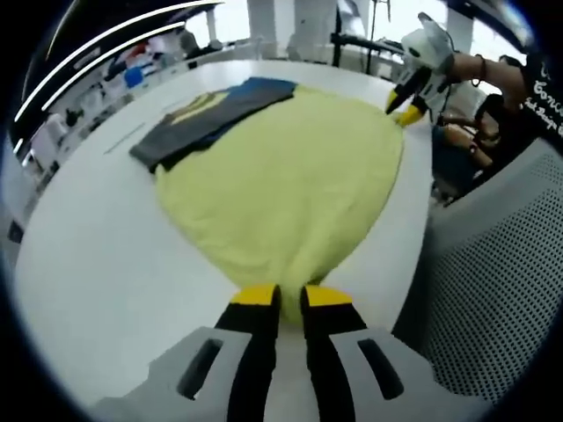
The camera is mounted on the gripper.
The z-distance from the camera to the surface at (x=237, y=96) is 331mm.
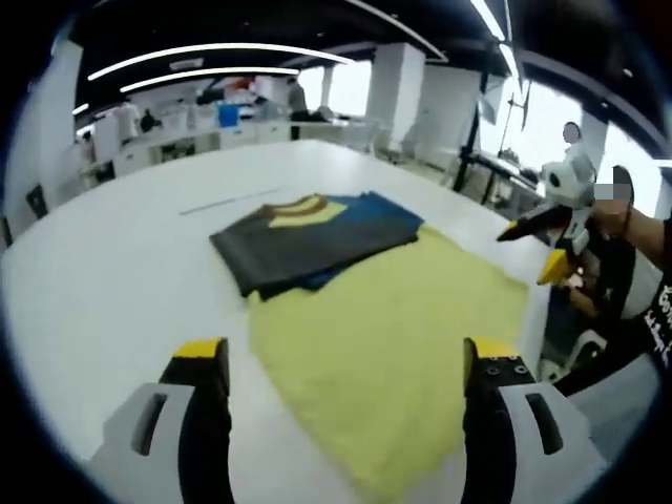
The z-distance from the camera to the surface at (x=362, y=293) is 254mm.
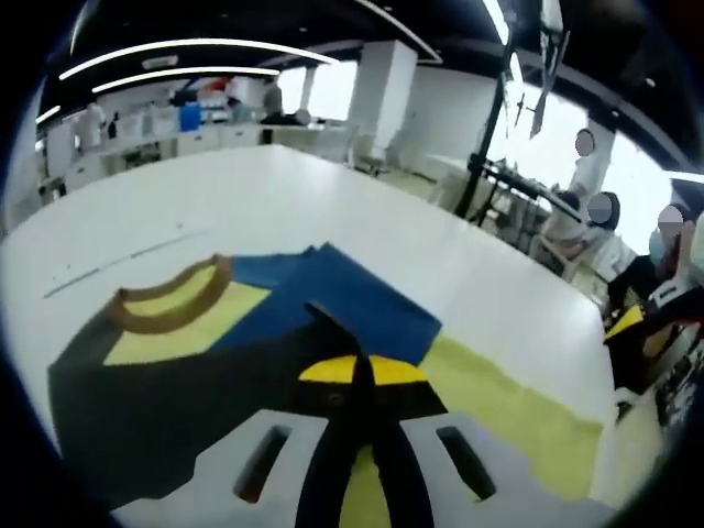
The z-distance from the camera to the surface at (x=342, y=63) is 3883mm.
